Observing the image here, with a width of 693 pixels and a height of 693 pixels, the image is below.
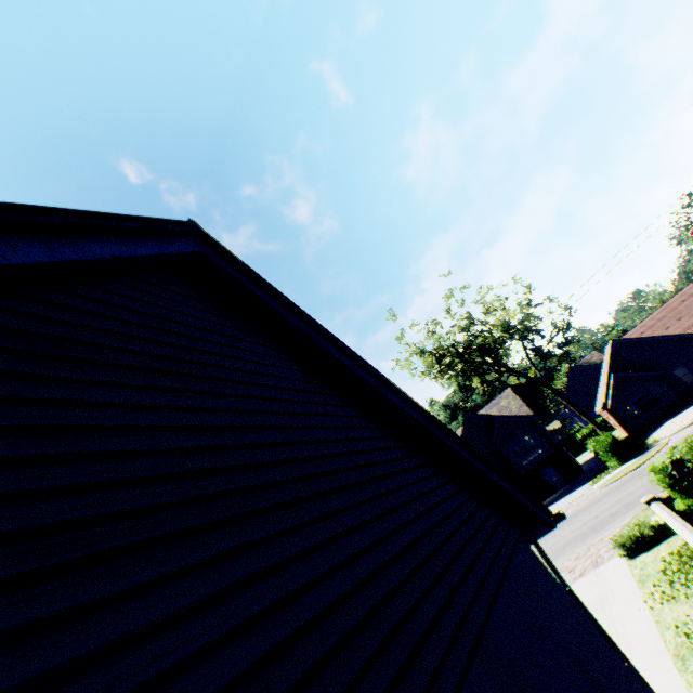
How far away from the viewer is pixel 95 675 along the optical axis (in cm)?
115

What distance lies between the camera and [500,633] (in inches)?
119

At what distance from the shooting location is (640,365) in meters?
33.4

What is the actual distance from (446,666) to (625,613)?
10.8 meters

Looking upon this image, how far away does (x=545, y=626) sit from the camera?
12.3ft

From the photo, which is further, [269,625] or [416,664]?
[416,664]

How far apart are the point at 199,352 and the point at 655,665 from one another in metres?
10.6

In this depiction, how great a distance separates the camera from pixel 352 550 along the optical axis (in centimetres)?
246

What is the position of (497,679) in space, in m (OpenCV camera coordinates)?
(1.12, 2.46, 2.56)

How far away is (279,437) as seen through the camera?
281 cm

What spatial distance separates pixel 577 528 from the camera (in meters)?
18.8

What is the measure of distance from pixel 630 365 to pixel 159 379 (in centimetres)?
4279

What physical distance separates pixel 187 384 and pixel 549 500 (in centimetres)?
3959

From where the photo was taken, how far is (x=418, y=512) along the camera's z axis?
357cm

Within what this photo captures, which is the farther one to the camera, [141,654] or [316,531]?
[316,531]

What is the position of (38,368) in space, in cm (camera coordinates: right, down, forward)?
(-158, 11, 178)

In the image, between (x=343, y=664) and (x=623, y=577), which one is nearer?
(x=343, y=664)

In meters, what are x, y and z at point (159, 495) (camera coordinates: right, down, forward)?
(-0.94, 0.75, 1.75)

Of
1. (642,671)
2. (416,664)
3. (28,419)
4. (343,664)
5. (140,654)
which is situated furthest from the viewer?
(642,671)

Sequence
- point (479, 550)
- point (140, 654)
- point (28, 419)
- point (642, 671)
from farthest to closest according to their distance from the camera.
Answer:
point (642, 671), point (479, 550), point (28, 419), point (140, 654)

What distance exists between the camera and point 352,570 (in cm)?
232

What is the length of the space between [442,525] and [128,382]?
3346mm

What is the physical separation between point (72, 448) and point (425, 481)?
3.69 m
